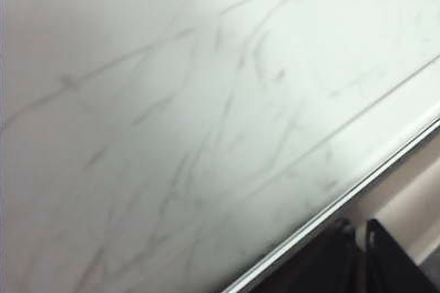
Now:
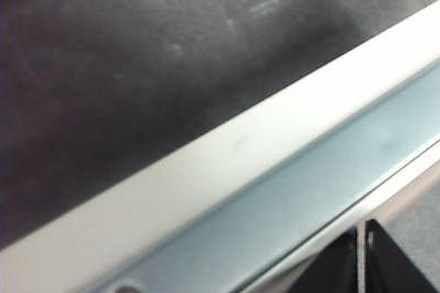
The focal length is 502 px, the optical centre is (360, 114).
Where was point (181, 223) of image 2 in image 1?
out of view
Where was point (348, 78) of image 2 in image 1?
out of view
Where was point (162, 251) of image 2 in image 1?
out of view
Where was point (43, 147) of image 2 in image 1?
out of view
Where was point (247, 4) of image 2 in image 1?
out of view
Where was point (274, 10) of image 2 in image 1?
out of view
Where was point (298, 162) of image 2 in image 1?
out of view
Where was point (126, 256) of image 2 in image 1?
out of view
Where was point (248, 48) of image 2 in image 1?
out of view
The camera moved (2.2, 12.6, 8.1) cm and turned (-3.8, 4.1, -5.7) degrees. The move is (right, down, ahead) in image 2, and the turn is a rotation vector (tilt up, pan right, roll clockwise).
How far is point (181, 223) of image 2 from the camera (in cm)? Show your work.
Match in image 1: out of view, so can't triangulate
Estimated depth ≈ 11.1 cm
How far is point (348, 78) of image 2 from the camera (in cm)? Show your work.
Match in image 1: out of view, so can't triangulate
Estimated depth ≈ 14.0 cm
